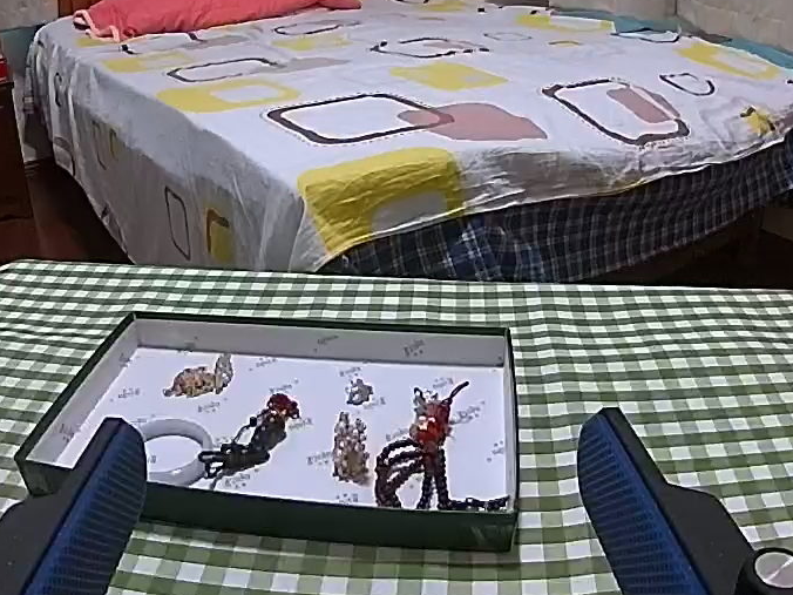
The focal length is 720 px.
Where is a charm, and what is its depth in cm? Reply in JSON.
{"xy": [192, 380], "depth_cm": 56.2}
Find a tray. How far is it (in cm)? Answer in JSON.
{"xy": [304, 359], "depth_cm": 59.8}
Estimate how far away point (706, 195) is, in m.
1.213
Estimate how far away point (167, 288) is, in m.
0.765
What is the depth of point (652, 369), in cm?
56.3
